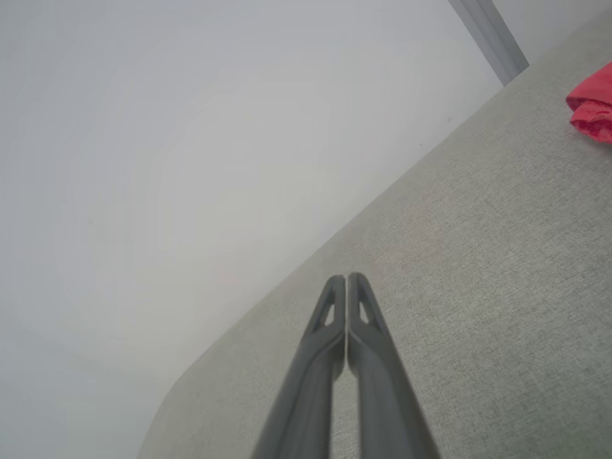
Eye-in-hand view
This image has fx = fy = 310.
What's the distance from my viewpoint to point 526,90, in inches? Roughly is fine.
12
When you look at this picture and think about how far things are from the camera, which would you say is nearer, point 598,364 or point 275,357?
point 598,364
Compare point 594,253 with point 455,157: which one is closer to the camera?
point 594,253
